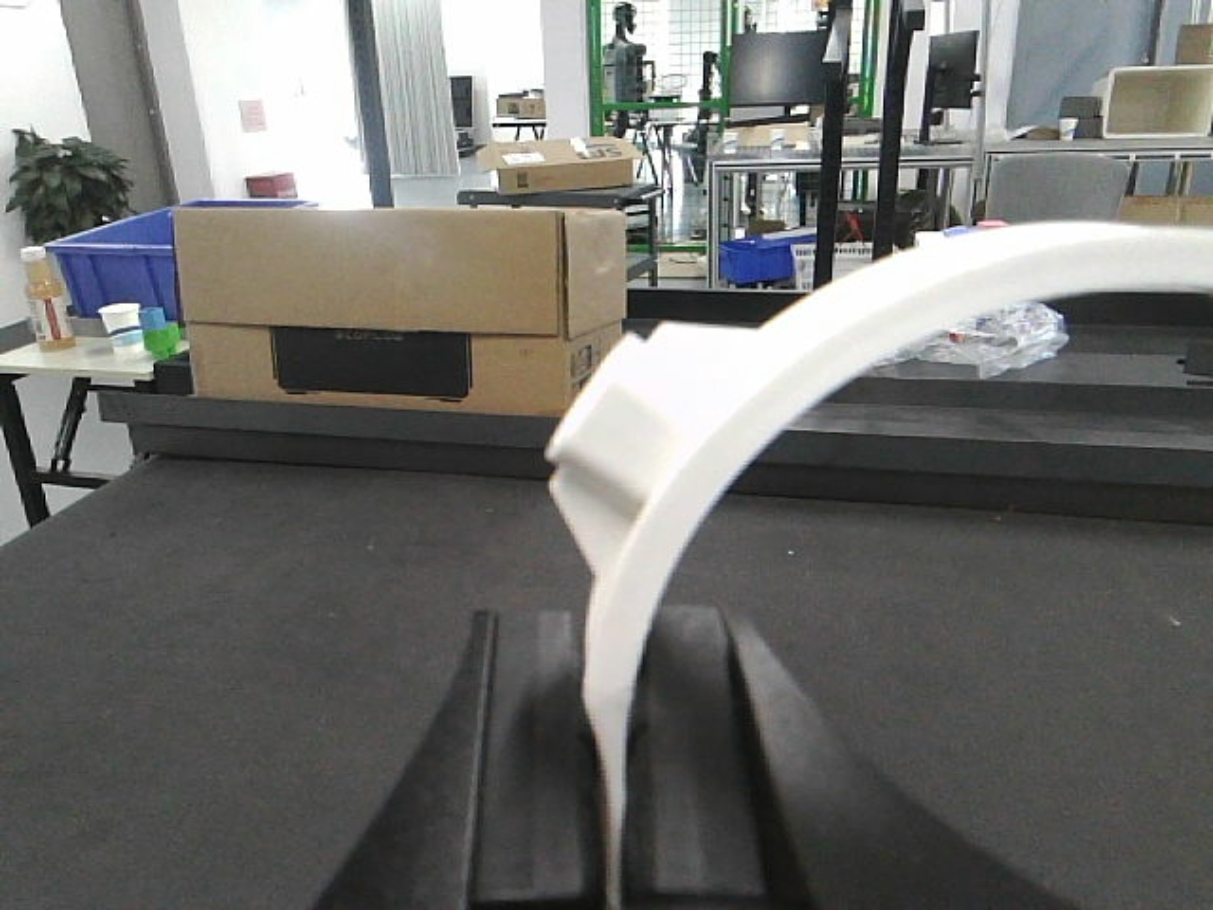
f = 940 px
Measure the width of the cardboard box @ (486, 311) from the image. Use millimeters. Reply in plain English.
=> The width of the cardboard box @ (486, 311) is 214 millimeters.
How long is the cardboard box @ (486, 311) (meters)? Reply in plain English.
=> The true length of the cardboard box @ (486, 311), not its pixel size, is 0.494 meters.
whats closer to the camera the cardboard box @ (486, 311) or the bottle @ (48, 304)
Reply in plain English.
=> From the camera's viewpoint, the closer of the cardboard box @ (486, 311) and the bottle @ (48, 304) is the cardboard box.
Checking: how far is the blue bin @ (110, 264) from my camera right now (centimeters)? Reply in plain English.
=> The camera is separated from the blue bin @ (110, 264) by 167.6 centimeters.
